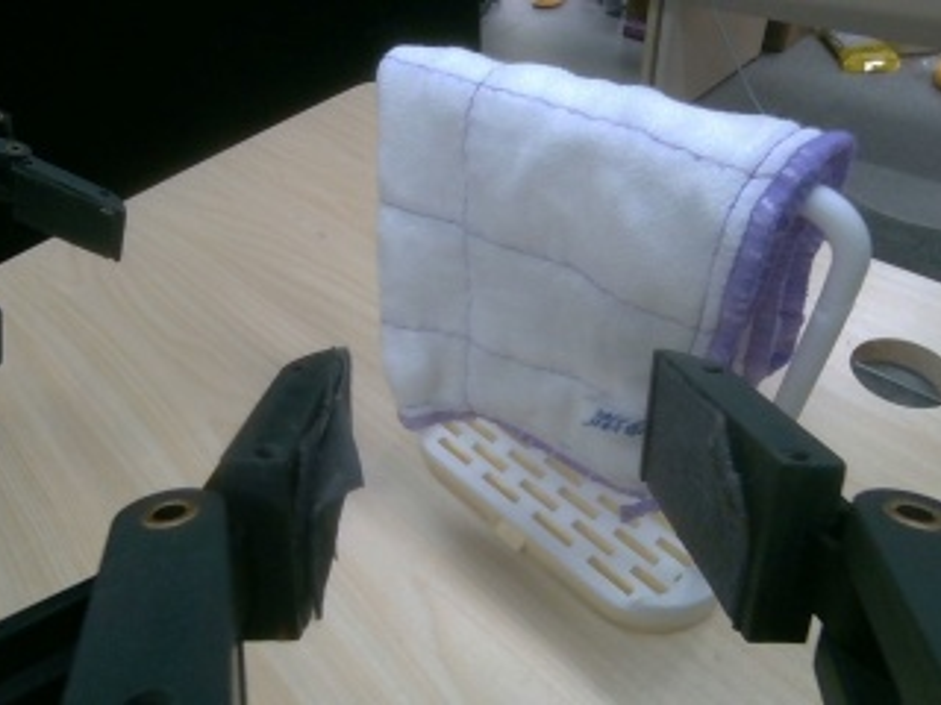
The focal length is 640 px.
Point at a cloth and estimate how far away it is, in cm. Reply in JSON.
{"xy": [598, 242], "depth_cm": 16.8}
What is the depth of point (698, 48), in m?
1.657
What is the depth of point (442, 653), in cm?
26.6
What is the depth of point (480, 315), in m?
0.216
